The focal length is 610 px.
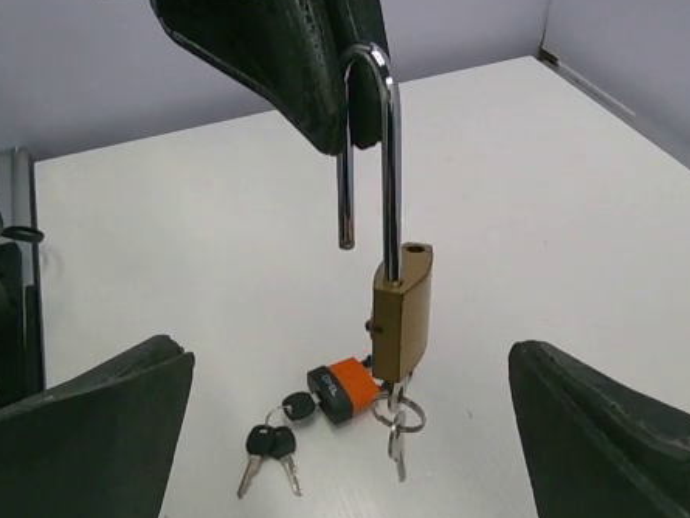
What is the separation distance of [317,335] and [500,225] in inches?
9.11

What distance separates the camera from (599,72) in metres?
0.83

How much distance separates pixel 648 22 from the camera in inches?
28.87

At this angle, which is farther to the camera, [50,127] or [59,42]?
[50,127]

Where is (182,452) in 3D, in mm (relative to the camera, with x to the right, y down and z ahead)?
(-119, 142, 445)

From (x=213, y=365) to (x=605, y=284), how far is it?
360mm

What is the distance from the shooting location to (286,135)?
761 millimetres

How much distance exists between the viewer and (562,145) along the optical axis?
729 mm

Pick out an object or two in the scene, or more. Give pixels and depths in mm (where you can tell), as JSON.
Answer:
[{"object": "brass padlock", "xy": [402, 312], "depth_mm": 146}, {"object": "ring", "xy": [399, 425]}]

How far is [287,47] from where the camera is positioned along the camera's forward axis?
144 millimetres

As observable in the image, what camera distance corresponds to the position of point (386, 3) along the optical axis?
806 mm

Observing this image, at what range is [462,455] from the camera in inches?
17.13

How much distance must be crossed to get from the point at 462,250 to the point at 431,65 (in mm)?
403

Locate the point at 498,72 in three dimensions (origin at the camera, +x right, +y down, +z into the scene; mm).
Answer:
(220, -267, 869)

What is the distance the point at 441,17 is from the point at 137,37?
1.326ft

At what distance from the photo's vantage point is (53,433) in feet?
0.28

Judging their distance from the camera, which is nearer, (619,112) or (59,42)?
(59,42)

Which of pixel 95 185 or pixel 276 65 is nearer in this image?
pixel 276 65
